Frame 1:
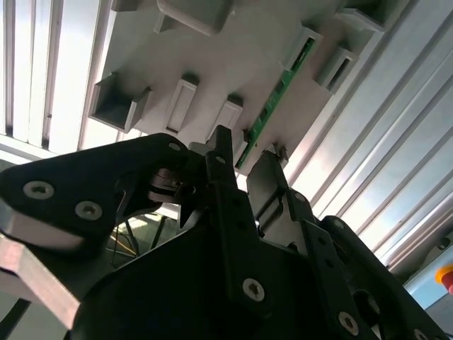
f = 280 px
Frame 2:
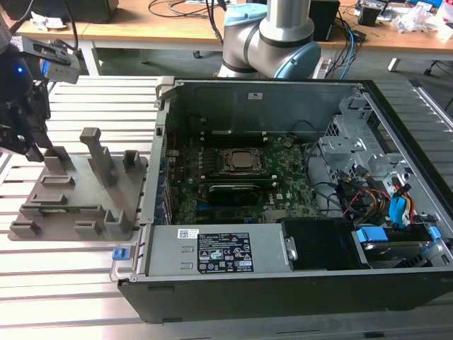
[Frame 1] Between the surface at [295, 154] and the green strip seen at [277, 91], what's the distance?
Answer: 8.1 cm
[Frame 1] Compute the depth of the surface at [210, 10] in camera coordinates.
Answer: 11.5 cm
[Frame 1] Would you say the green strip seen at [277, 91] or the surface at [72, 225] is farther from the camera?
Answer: The green strip seen at [277, 91]
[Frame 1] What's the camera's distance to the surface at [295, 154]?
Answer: 31.0 cm
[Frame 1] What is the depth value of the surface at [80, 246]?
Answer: 6.6 cm
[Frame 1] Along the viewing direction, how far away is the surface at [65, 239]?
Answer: 6.5 cm
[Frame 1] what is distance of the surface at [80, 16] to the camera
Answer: 24.8 cm
